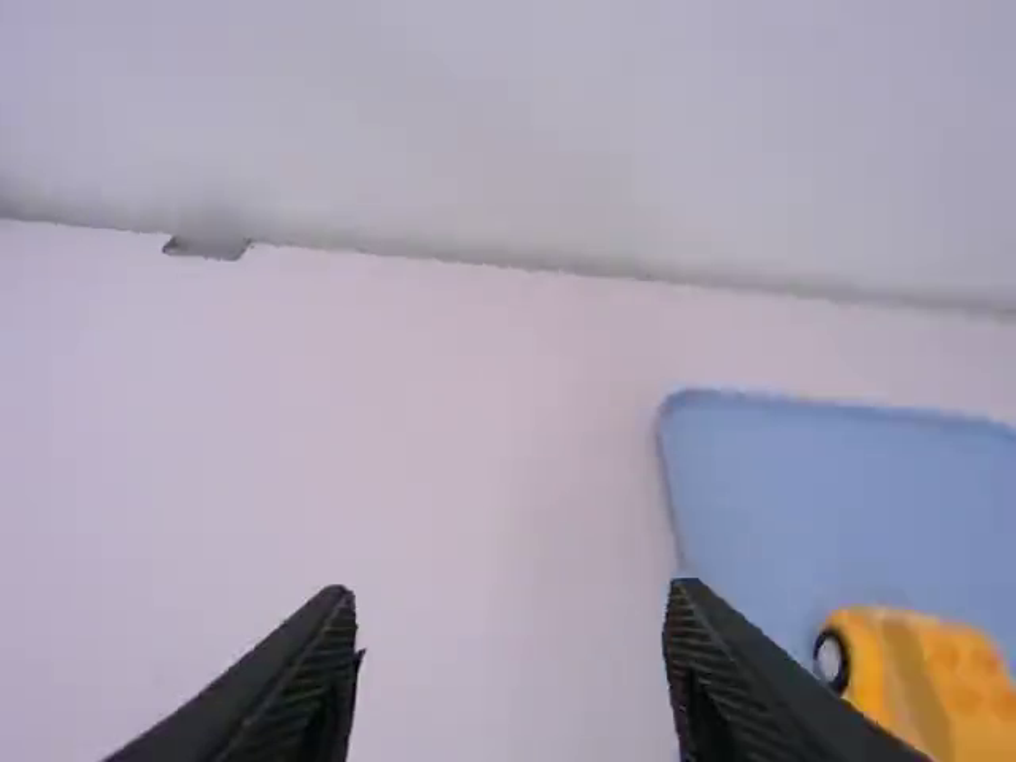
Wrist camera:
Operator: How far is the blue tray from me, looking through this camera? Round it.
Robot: 0.37 m
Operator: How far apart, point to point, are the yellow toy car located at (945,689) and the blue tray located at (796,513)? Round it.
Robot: 0.14 m
